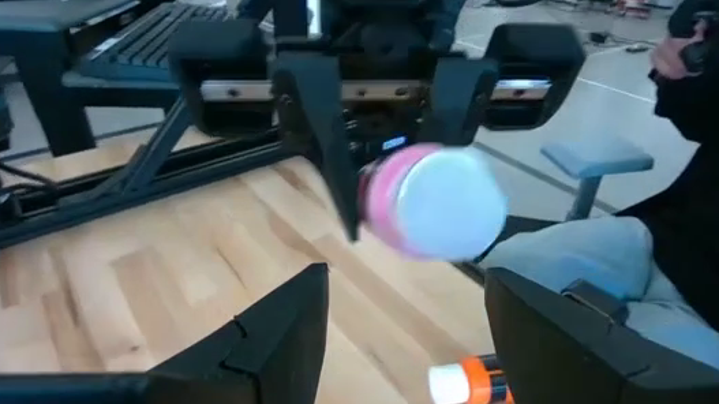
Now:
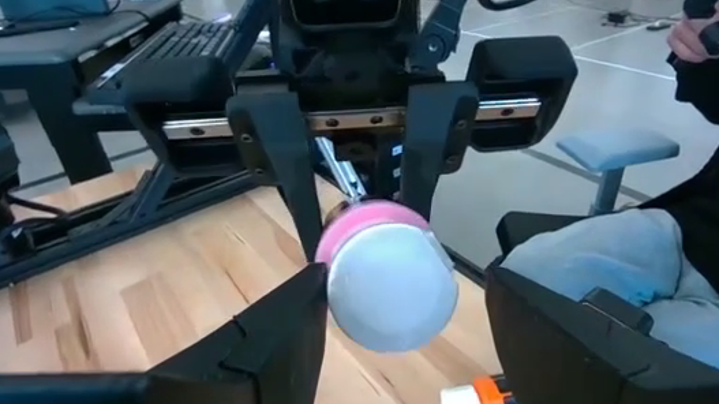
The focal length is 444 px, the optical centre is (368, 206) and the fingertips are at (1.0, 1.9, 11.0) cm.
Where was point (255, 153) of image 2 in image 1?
[292, 114]
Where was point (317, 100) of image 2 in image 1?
[350, 69]
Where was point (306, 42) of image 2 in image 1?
[344, 14]
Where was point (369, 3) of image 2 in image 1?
out of view
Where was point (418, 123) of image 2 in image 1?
[443, 94]
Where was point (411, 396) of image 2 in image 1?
[399, 372]
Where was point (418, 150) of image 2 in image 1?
[442, 119]
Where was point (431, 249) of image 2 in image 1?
[490, 181]
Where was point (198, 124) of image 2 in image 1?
[237, 85]
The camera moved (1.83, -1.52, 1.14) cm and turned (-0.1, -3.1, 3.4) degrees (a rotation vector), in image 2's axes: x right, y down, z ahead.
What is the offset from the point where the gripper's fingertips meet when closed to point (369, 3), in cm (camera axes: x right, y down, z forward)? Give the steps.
In image 1: out of view, so can't triangulate
Estimated depth ≈ 17.3 cm
Right of the camera = (x - centre x) · depth / focal length = (369 - 368) · 17.3 / 444 = 0.0 cm
Down from the camera = (y - centre y) · depth / focal length = (3 - 206) · 17.3 / 444 = -7.9 cm
Offset = (right, down, depth) - fingertips = (0.0, -7.9, 17.3) - (1.0, 1.9, 11.0) = (-1.0, -9.8, 6.3) cm
Between the fingers? no
